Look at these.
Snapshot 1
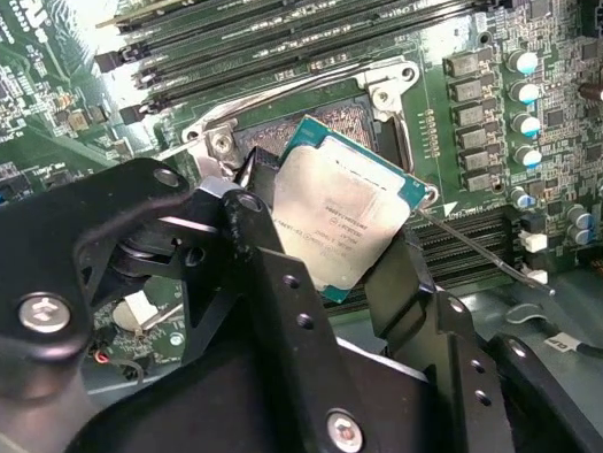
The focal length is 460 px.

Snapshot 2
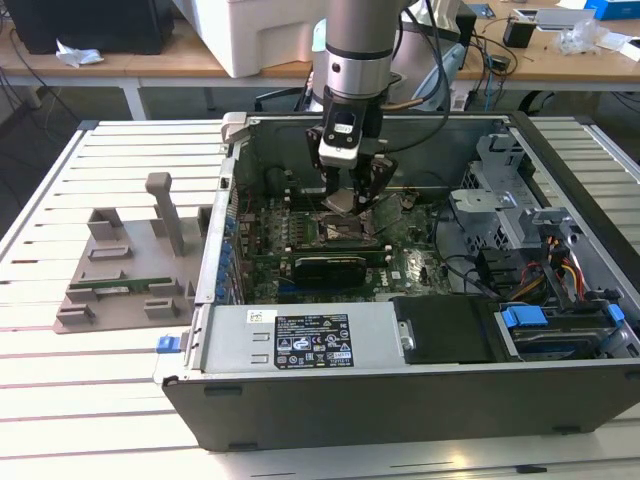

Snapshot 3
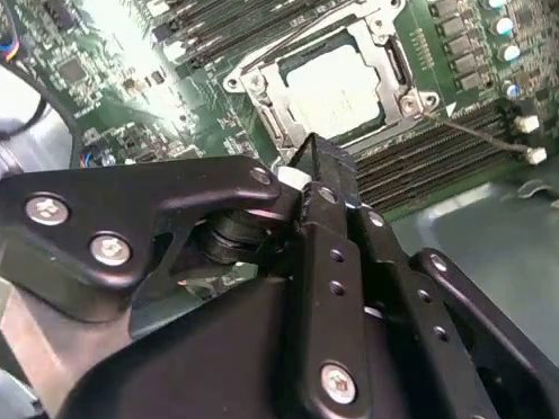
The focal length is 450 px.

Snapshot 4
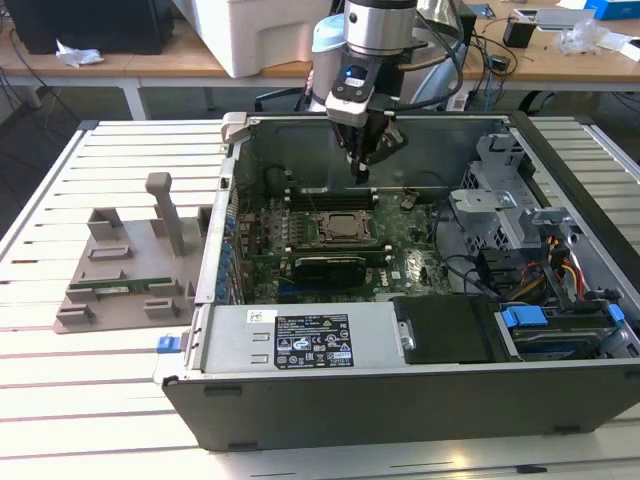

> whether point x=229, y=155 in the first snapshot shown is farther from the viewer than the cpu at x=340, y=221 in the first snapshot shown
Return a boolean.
true
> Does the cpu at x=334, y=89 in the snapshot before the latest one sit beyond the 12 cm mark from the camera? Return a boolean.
true
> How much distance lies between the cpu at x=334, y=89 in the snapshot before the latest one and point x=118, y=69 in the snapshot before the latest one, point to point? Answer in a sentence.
The distance of the cpu at x=334, y=89 in the snapshot before the latest one from point x=118, y=69 in the snapshot before the latest one is about 11.8 cm.
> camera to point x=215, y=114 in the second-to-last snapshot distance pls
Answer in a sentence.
The estimated depth of point x=215, y=114 in the second-to-last snapshot from the camera is 25.2 cm.
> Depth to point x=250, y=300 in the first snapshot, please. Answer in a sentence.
Point x=250, y=300 in the first snapshot is at a depth of 8.7 cm.
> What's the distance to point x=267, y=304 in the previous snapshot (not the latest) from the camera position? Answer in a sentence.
In camera coordinates, point x=267, y=304 in the previous snapshot (not the latest) has a depth of 8.4 cm.
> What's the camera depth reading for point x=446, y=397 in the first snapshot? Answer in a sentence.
The range from the camera to point x=446, y=397 in the first snapshot is 8.7 cm.
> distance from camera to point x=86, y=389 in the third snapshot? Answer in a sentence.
Point x=86, y=389 in the third snapshot has a depth from the camera of 5.8 cm.
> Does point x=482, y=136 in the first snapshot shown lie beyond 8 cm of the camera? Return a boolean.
true
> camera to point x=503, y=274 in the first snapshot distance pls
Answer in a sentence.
Seen from the camera, point x=503, y=274 in the first snapshot lies at a depth of 23.2 cm.
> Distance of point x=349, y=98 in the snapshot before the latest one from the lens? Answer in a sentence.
Point x=349, y=98 in the snapshot before the latest one lies at roughly 23.8 cm from the camera.
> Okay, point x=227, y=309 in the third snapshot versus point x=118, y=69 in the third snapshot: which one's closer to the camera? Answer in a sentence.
In the comparison between point x=227, y=309 in the third snapshot and point x=118, y=69 in the third snapshot, the closer to the camera is point x=227, y=309 in the third snapshot.
